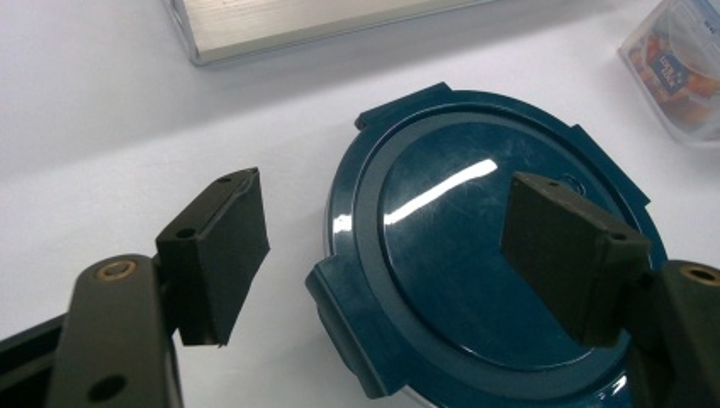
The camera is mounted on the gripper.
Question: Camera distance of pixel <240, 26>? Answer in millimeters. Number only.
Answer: 249

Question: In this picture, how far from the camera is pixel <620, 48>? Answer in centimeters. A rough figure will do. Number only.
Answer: 34

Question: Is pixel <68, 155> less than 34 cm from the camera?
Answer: yes

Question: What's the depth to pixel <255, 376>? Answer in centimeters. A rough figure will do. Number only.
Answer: 17

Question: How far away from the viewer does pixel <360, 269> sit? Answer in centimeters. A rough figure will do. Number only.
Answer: 13

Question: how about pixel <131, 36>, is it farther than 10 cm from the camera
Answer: yes

